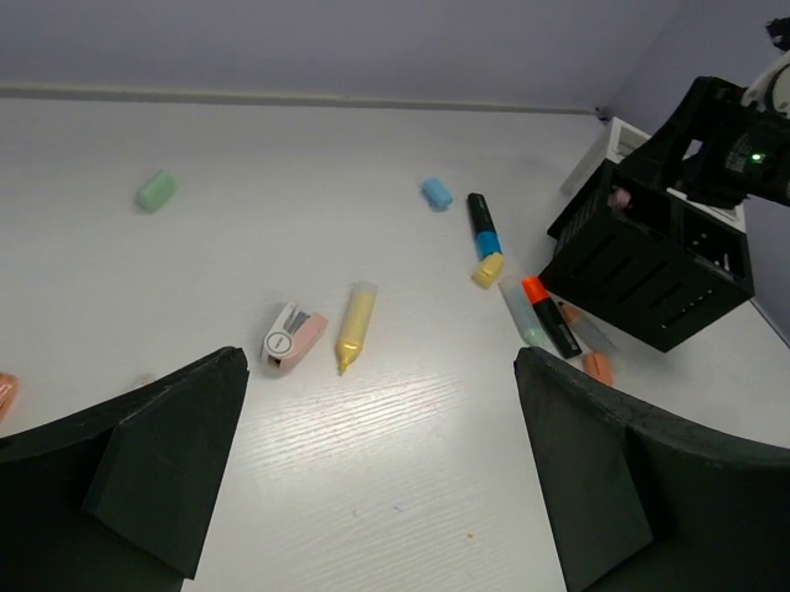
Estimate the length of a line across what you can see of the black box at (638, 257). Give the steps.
Actual span ≈ 22.3 cm
Opposite edges: (560, 215), (732, 308)
Apparent span = √((732 - 560)² + (308 - 215)²) = 196 px
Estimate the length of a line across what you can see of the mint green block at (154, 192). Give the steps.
Actual span ≈ 4.4 cm
Opposite edges: (141, 206), (171, 176)
Apparent span = √((171 - 141)² + (206 - 176)²) = 42 px
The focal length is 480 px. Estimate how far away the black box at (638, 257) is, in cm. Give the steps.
Depth = focal length · actual span / apparent span = 480 · 22.3 / 196 = 54.6 cm
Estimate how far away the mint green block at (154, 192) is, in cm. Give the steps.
Depth = focal length · actual span / apparent span = 480 · 4.4 / 42 = 50.3 cm
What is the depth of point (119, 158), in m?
0.502
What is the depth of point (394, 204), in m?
0.593
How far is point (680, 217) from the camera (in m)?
0.532
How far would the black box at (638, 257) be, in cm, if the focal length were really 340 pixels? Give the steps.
Depth = focal length · actual span / apparent span = 340 · 22.3 / 196 = 38.7 cm
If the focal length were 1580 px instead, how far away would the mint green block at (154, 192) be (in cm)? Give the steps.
Depth = focal length · actual span / apparent span = 1580 · 4.4 / 42 = 165.5 cm
